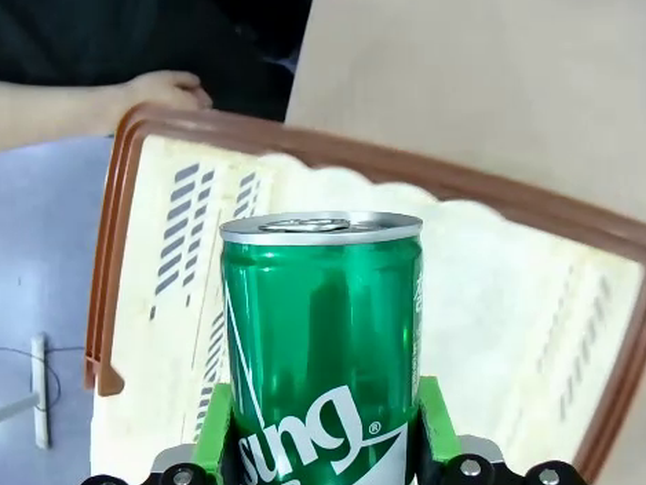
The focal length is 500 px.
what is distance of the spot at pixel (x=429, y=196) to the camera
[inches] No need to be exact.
It's 7 in away.
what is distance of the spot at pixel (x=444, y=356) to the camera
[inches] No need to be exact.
It's 15 in away.
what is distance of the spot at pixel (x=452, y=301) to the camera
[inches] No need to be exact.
It's 15 in away.
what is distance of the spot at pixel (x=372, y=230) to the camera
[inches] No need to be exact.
It's 4 in away.
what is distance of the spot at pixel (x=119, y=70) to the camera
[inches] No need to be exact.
It's 20 in away.
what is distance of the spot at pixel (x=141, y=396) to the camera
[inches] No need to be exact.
It's 11 in away.
